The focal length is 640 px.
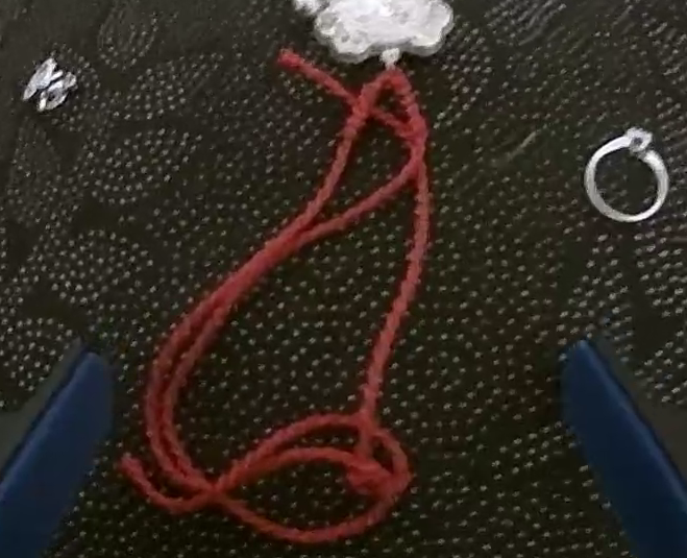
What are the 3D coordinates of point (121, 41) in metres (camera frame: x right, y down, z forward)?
(-0.061, -0.063, 0.158)

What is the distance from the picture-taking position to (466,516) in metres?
0.12

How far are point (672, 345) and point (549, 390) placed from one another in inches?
1.14

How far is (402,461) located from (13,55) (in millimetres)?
152

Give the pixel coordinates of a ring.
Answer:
(624, 182)

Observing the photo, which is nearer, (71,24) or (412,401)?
(412,401)

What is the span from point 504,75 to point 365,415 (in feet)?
0.28

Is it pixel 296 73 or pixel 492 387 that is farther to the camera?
pixel 296 73

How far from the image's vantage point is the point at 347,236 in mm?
137

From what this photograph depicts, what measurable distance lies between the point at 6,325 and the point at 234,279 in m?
0.06

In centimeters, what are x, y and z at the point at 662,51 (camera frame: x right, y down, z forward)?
(8.3, -5.6, 14.3)

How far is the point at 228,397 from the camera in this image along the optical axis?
12.9 cm

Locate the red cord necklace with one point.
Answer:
(305, 332)

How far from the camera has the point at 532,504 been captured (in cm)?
11.8

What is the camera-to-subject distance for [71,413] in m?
0.10

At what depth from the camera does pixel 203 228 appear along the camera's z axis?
0.461ft

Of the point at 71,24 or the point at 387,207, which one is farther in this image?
the point at 71,24

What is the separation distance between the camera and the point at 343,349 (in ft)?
0.43

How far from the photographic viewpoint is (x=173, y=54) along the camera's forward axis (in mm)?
155
